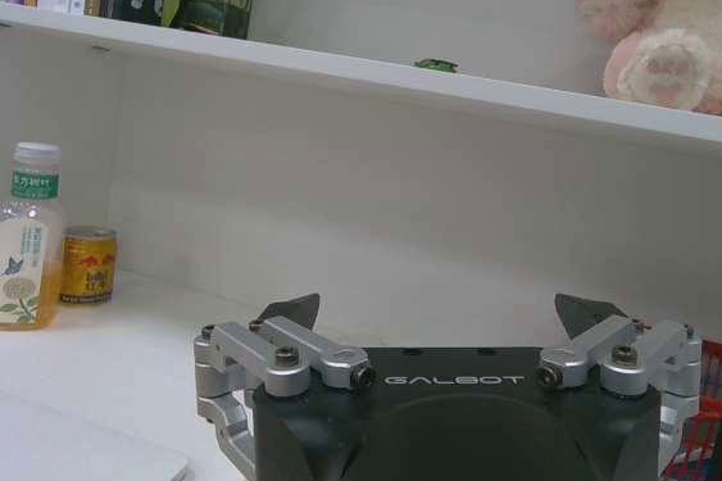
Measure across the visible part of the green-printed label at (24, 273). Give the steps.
Actual size: about 11.9 cm
Edge pixels: (24, 217), (24, 323)
Size in the image = 323 - 217 = 106 px
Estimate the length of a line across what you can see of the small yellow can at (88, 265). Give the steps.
Actual size: about 9.5 cm
Edge pixels: (87, 303), (91, 227)
Size in the image = sqrt((91 - 87)^2 + (303 - 227)^2) = 76 px
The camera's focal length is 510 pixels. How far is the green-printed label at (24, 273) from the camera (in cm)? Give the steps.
Depth = focal length * actual size / size in the image = 510 * 11.9 / 106 = 57.3 cm
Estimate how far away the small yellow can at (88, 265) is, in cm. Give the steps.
Depth = focal length * actual size / size in the image = 510 * 9.5 / 76 = 63.8 cm
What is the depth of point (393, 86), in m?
0.42
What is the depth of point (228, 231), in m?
0.74
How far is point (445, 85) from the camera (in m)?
0.41
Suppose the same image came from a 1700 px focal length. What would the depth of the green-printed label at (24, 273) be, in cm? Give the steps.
Depth = focal length * actual size / size in the image = 1700 * 11.9 / 106 = 190.8 cm
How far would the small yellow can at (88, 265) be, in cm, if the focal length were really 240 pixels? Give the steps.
Depth = focal length * actual size / size in the image = 240 * 9.5 / 76 = 30.0 cm
